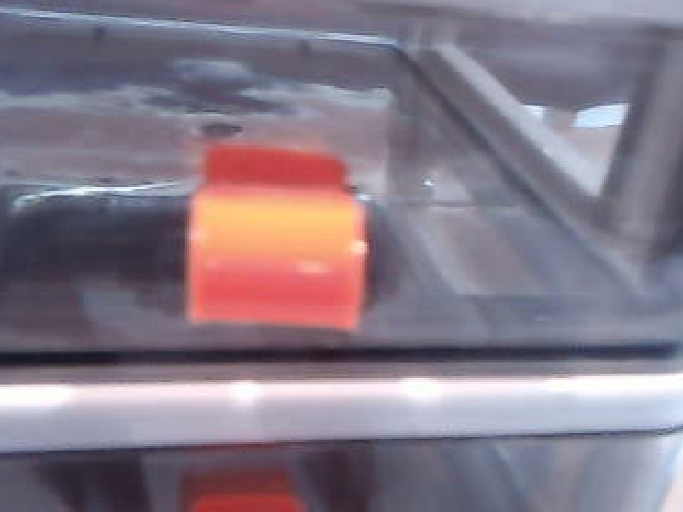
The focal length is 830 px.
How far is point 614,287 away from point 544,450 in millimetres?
25

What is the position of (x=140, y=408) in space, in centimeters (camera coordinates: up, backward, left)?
(-1.8, -9.7, 2.3)

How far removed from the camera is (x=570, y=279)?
0.107m

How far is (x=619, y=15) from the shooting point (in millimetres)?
88

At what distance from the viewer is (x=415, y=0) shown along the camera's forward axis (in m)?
0.082

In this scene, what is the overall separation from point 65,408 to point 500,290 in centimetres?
5.4

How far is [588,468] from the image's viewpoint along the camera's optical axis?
0.391 feet

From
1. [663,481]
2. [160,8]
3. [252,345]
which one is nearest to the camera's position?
[160,8]

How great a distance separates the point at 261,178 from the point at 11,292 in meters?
0.030

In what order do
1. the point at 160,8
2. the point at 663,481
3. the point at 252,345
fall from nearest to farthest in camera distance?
the point at 160,8 < the point at 252,345 < the point at 663,481

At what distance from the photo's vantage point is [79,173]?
88mm

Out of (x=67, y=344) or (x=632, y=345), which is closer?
(x=67, y=344)

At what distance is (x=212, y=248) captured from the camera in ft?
0.275

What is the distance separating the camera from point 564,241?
10.5cm

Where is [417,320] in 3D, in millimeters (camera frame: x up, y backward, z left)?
(-8, -104, -10)

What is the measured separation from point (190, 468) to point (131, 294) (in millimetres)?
27

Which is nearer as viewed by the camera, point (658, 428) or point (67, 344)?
point (67, 344)

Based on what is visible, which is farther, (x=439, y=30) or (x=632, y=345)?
(x=632, y=345)

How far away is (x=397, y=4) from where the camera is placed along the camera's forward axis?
0.082m

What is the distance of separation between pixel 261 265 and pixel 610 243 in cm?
4.8

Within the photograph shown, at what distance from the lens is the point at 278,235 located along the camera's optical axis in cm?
8.5

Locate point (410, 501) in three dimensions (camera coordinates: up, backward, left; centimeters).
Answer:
(-3.4, -11.6, -1.0)
